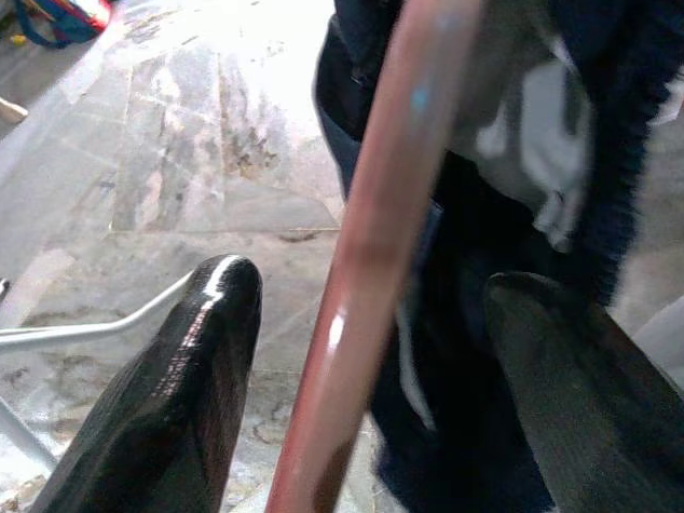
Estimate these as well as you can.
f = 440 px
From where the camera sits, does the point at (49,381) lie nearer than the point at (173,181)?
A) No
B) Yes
B
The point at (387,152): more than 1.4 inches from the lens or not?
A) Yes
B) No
A
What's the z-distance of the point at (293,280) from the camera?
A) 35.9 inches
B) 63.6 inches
A
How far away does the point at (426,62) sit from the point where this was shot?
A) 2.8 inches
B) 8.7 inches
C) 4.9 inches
A
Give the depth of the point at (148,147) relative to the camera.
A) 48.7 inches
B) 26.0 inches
A
